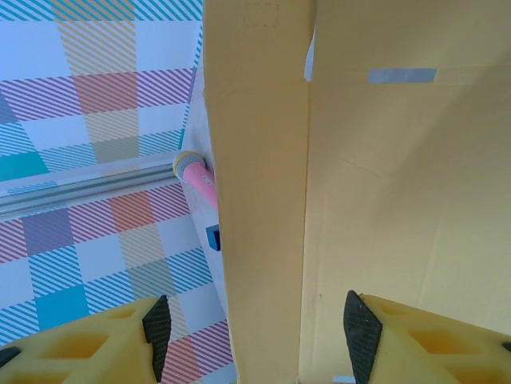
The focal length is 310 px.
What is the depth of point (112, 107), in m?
0.52
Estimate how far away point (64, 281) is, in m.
0.64
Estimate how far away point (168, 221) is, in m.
0.75
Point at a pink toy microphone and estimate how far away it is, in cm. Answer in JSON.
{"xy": [190, 170], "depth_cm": 48.7}
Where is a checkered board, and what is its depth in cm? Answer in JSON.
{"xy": [91, 256], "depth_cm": 67.2}
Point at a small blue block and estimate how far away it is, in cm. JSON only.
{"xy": [211, 240], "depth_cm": 48.0}
